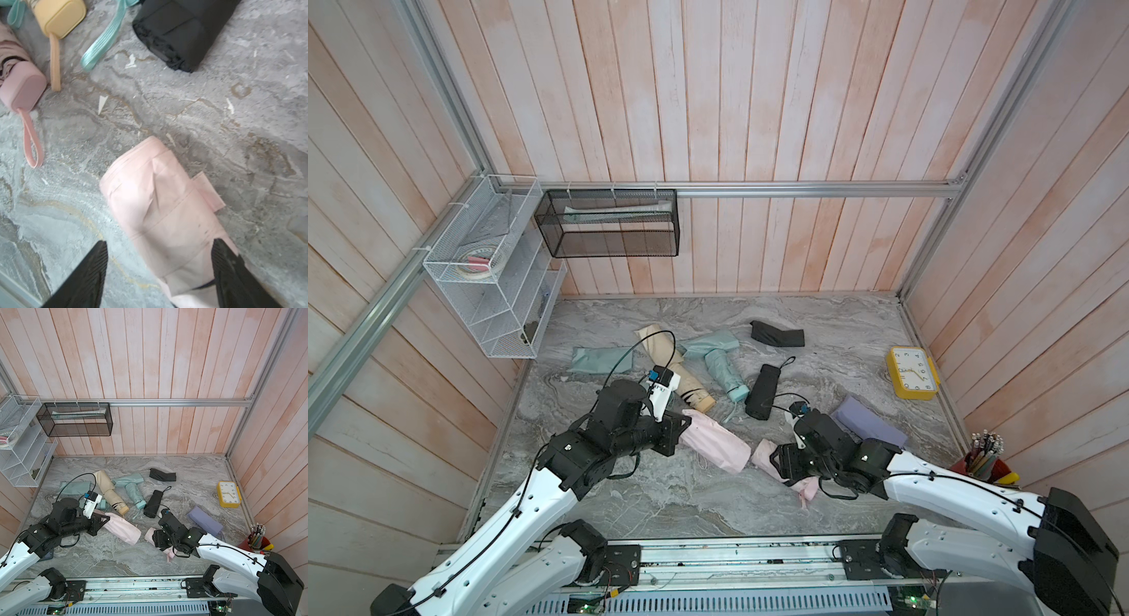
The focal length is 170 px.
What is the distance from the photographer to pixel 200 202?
11.7 cm

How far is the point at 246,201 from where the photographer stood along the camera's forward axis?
0.132m

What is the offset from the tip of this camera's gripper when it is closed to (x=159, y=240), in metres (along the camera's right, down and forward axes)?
(-0.001, 0.004, 0.020)

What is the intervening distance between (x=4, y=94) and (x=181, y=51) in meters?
0.202

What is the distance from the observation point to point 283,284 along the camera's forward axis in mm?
122

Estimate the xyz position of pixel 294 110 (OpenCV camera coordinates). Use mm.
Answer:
(104, -30, 122)

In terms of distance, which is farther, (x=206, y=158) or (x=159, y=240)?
(x=206, y=158)

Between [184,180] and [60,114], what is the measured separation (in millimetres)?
168

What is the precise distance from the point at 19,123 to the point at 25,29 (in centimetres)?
11.6

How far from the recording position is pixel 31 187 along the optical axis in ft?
0.720

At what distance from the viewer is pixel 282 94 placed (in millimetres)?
125

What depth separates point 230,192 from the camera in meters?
0.136

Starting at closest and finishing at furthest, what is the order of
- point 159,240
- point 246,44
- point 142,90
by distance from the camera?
1. point 159,240
2. point 246,44
3. point 142,90

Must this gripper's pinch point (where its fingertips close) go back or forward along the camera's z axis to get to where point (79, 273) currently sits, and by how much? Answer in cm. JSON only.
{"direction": "back", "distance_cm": 2.4}

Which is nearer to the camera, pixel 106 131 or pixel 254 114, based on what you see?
pixel 254 114

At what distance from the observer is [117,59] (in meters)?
0.180

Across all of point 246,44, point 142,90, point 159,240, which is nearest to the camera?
point 159,240

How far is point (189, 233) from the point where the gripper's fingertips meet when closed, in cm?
2.4

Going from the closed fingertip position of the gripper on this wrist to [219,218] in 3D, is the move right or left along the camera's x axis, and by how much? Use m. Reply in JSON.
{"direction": "right", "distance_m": 0.049}

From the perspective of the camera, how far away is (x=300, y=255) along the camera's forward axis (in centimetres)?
11.8

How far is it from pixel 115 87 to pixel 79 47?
0.070 metres

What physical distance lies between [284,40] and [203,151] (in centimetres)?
10.0

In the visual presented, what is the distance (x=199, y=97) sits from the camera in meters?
0.148

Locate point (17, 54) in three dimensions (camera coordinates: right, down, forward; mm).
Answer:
(-154, -105, 201)

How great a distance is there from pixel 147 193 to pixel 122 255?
0.298 ft

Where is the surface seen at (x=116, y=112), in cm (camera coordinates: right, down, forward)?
(-3.8, -4.0, 17.8)

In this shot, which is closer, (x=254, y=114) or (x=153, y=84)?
(x=254, y=114)
